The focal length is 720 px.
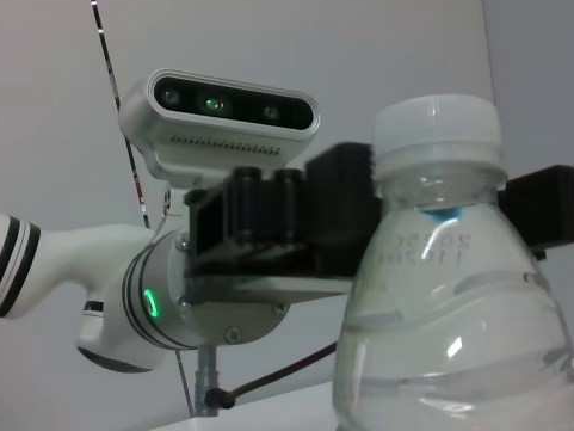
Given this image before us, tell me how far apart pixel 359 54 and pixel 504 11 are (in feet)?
0.50

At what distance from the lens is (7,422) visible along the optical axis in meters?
0.74

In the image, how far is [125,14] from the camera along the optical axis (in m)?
0.72

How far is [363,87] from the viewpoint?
0.79 meters

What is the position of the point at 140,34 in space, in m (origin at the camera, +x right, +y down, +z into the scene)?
(-0.147, -0.181, 0.729)

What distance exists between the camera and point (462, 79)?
0.81 meters

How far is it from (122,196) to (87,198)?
0.04 m

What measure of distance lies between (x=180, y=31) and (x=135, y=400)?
39.1 centimetres

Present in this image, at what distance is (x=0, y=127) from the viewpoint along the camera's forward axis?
0.71 metres

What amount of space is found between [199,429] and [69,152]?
31.5 cm

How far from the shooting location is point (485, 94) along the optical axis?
82.0cm

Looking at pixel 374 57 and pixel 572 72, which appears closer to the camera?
pixel 572 72

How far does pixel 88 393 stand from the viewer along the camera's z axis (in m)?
0.76

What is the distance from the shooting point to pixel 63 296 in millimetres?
740

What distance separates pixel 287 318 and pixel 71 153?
0.954 ft

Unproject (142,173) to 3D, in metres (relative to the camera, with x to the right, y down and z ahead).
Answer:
(-0.150, -0.043, 0.748)

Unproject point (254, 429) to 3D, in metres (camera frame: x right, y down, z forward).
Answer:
(-0.033, 0.216, 0.725)

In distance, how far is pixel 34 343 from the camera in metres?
0.74

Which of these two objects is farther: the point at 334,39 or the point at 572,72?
the point at 334,39

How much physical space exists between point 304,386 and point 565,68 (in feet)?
1.39
